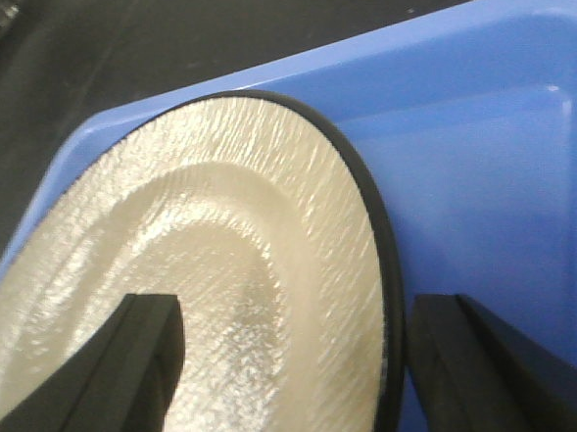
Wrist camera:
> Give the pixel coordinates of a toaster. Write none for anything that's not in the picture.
none
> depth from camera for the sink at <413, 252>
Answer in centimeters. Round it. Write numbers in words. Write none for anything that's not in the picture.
none
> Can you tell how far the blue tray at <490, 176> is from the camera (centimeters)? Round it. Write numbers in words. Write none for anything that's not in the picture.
Seventeen centimetres.
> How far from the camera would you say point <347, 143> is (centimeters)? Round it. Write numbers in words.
Sixteen centimetres.
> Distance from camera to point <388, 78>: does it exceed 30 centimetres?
No.
